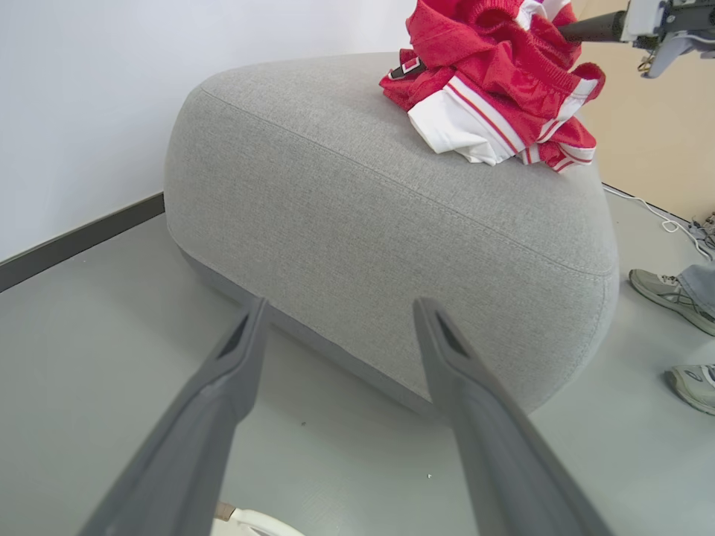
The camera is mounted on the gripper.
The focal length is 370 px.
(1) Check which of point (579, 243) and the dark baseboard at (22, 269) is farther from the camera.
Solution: Comparing the dark baseboard at (22, 269) and point (579, 243), the more distant object is the dark baseboard at (22, 269).
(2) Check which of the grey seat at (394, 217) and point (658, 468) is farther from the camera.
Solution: Comparing point (658, 468) and the grey seat at (394, 217), the more distant object is point (658, 468).
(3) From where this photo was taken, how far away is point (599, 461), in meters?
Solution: In camera coordinates, point (599, 461) has a depth of 0.549 meters.
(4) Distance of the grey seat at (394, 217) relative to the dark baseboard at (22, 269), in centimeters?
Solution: Straight-line distance, the dark baseboard at (22, 269) to the grey seat at (394, 217): 53.5 centimeters.
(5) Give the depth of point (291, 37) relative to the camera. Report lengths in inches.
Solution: Point (291, 37) is at a depth of 29.6 inches.
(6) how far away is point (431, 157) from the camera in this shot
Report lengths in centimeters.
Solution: Point (431, 157) appears at a camera distance of 34.3 centimeters.
